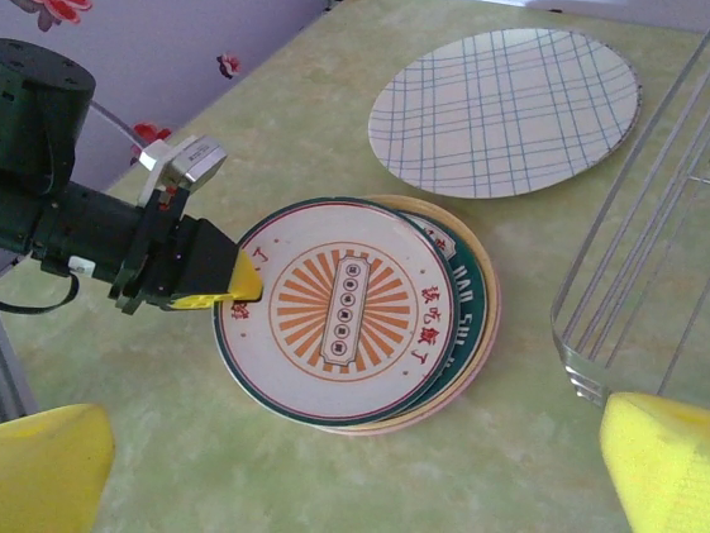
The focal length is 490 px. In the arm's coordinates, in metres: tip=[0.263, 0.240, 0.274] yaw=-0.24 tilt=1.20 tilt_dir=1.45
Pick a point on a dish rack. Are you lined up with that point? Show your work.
Dish rack: at (647, 242)
Spot straight below the gripper: below the picture
Offset right in the picture ≈ 0.159 m
Offset up in the picture ≈ 0.207 m
Picture right, in the arm's axes = (cos(yaw), sin(yaw)) = (cos(-0.24), sin(-0.24)) = (0.971, -0.238)
Picture up, in the arm's axes = (-sin(yaw), cos(yaw)) = (0.238, 0.971)
Move = offset right × picture right + offset up × picture up = 0.159 × (0.971, -0.238) + 0.207 × (0.238, 0.971) = (0.204, 0.163) m
Target = tip + move = (0.263, 0.240) + (0.204, 0.163) = (0.467, 0.403) m
Length of the move = √(0.204² + 0.163²) = 0.261 m
Lined up (within 0.02 m)? 0.261 ≥ 0.02, so no
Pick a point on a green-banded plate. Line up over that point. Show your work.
Green-banded plate: at (463, 267)
Spot straight below the gripper: below the picture
Offset right in the picture ≈ 0.021 m
Offset up in the picture ≈ 0.199 m
Picture right, in the arm's axes = (cos(yaw), sin(yaw)) = (cos(-0.24), sin(-0.24)) = (0.971, -0.238)
Picture up, in the arm's axes = (-sin(yaw), cos(yaw)) = (0.238, 0.971)
Move = offset right × picture right + offset up × picture up = 0.021 × (0.971, -0.238) + 0.199 × (0.238, 0.971) = (0.068, 0.188) m
Target = tip + move = (0.263, 0.240) + (0.068, 0.188) = (0.331, 0.428) m
Length of the move = √(0.068² + 0.188²) = 0.200 m
Already lined up (within 0.02 m)? 0.200 ≥ 0.02, so no
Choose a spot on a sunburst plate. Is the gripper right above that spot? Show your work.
Sunburst plate: at (341, 307)
Spot straight below the gripper: below the picture
Offset right in the picture ≈ -0.074 m
Offset up in the picture ≈ 0.175 m
Picture right, in the arm's axes = (cos(yaw), sin(yaw)) = (cos(-0.24), sin(-0.24)) = (0.971, -0.238)
Picture up, in the arm's axes = (-sin(yaw), cos(yaw)) = (0.238, 0.971)
Move = offset right × picture right + offset up × picture up = -0.074 × (0.971, -0.238) + 0.175 × (0.238, 0.971) = (-0.030, 0.188) m
Target = tip + move = (0.263, 0.240) + (-0.030, 0.188) = (0.233, 0.428) m
Length of the move = √((-0.030)² + 0.188²) = 0.190 m
Lined up (within 0.02 m)? 0.190 ≥ 0.02, so no
